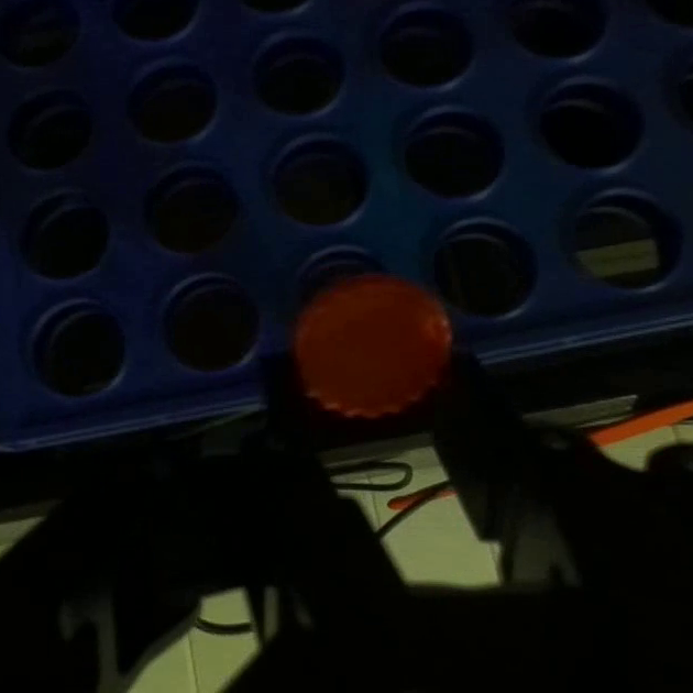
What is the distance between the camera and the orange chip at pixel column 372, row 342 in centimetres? 15.3 cm.
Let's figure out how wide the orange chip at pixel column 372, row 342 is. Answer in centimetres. 3.0 cm.
